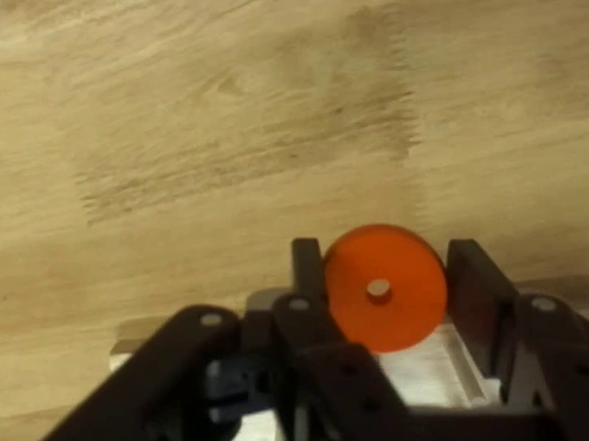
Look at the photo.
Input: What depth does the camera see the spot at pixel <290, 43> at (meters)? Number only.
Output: 0.217
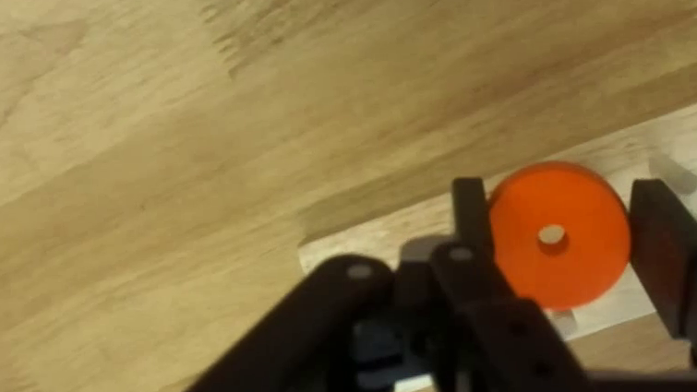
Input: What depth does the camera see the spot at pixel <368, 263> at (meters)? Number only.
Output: 0.122
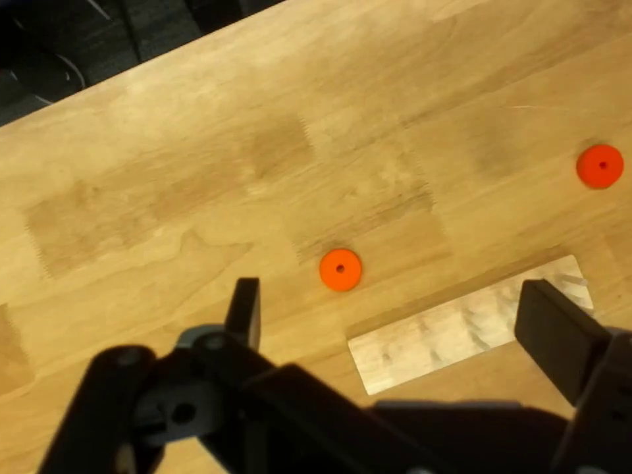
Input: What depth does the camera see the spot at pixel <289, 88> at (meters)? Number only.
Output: 0.435
